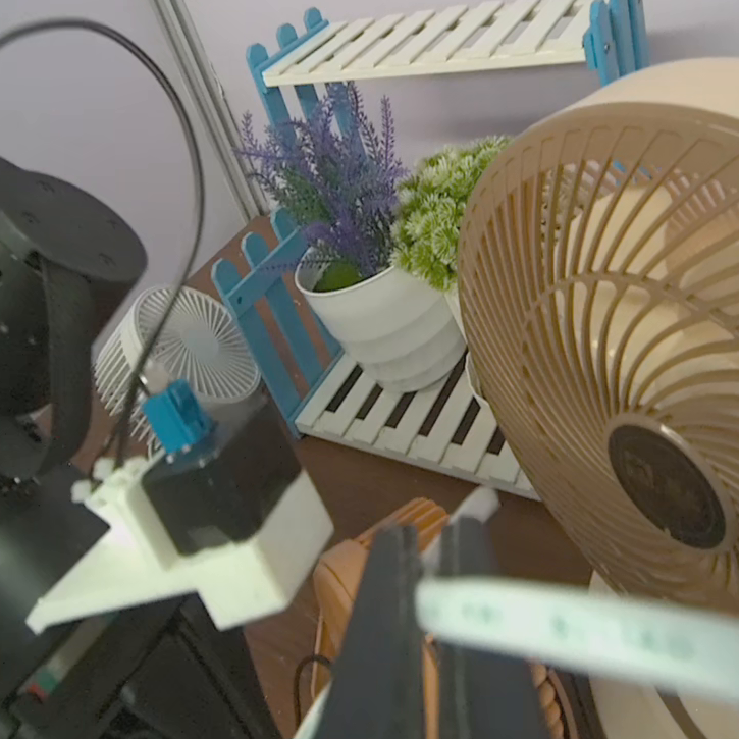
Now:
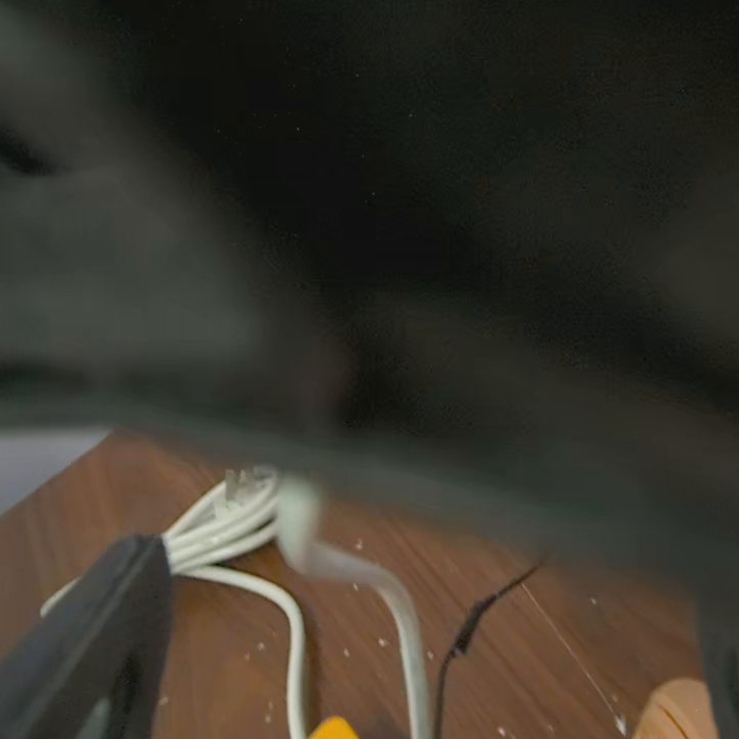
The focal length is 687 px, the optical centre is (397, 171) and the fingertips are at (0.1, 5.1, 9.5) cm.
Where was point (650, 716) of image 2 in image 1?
[319, 572]
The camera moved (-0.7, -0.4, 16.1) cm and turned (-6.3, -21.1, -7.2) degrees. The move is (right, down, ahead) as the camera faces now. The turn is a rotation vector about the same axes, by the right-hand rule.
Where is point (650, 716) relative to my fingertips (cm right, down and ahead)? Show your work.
In image 1: (319, 572)
Lens distortion: small
Without the rotation = (319, 572) rotated by (6.3, 21.1, 7.2) degrees = (529, 484)
Disparity in y = 484 - 716 = -232 px
Pixels from centre = 484 - 171 = 313 px
Depth = (focal length * move down - pixels from centre * move ahead) / disparity = (687 * (-0.4) - 313 * 16.1) / (-232) = (-274.8 - 5039.3) / (-232) = -5314.1 / (-232) = 22.9 cm
Right of the camera ≈ 8.4 cm
Down from the camera ≈ 17.0 cm
Offset = (right, down, depth) - fingertips = (8.4, 17.0, 22.9) - (0.1, 5.1, 9.5) = (8.3, 11.9, 13.4) cm
Between the fingers? no
